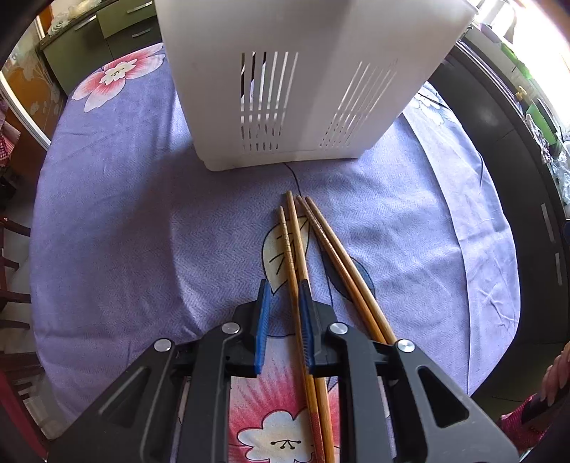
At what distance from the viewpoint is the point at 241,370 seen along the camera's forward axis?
65mm

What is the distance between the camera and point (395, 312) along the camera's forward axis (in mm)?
141

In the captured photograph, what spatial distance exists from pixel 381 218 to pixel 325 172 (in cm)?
5.7

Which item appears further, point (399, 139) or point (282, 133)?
point (399, 139)

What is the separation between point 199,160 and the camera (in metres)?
0.152

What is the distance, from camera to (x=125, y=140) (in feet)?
0.489

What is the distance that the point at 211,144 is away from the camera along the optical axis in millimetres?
120

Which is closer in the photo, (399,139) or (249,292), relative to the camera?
(249,292)

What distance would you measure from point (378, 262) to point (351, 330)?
88 millimetres

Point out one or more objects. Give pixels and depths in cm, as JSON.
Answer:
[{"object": "purple floral tablecloth", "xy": [124, 231], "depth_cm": 13.0}, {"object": "white slotted utensil holder", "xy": [302, 88], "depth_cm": 8.9}]

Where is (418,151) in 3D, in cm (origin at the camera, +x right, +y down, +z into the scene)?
(14.5, -8.9, 19.2)

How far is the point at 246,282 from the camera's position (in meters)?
0.134

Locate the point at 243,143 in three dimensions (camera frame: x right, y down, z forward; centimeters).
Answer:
(-2.4, -5.5, 12.6)

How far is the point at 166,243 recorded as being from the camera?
0.434 ft

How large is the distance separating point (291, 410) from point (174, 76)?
199mm

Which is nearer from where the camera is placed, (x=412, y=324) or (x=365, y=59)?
(x=365, y=59)

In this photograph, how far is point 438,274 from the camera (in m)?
0.155

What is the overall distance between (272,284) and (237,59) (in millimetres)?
124
